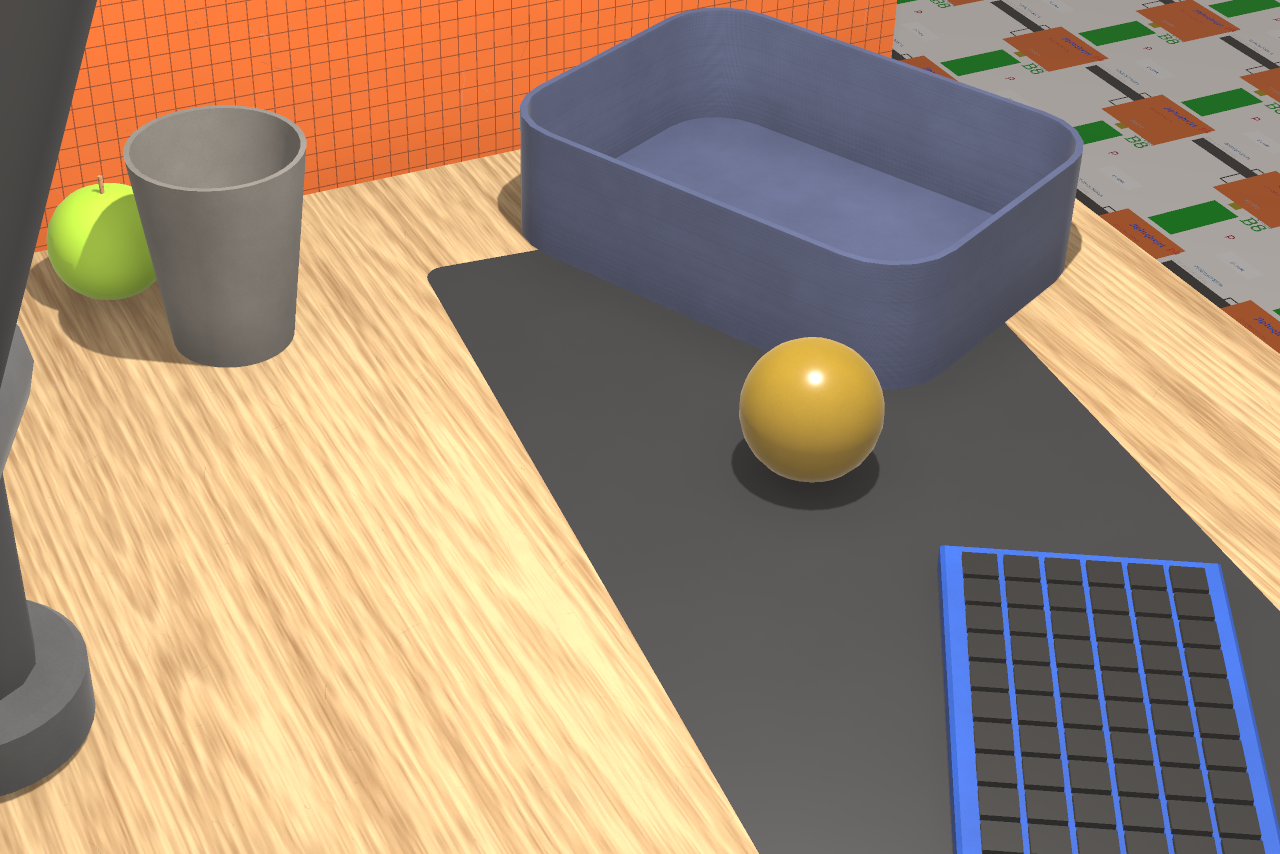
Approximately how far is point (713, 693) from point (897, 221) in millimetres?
425

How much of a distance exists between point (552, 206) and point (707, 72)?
7.60 inches

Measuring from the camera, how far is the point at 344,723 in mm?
922

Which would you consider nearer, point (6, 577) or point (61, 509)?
point (6, 577)

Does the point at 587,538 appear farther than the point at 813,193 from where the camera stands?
No

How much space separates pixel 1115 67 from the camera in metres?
3.13

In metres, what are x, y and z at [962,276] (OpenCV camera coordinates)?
(0.168, -0.078, 1.123)

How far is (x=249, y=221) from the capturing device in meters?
1.08

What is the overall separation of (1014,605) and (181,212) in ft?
1.47

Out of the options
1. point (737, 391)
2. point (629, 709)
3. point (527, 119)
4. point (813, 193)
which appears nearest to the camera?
point (629, 709)

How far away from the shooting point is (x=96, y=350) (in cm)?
114.9

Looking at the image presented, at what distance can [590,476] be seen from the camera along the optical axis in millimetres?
1068

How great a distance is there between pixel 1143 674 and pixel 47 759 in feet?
1.52

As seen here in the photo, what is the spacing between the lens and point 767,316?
115.0 centimetres

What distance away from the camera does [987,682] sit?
0.93m

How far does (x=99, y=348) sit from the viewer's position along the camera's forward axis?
1.15m

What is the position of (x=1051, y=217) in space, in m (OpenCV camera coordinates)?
(0.226, -0.115, 1.188)

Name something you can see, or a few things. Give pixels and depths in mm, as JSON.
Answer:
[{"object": "ball", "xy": [811, 409], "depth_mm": 1022}, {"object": "cup", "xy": [222, 232], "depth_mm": 1079}]
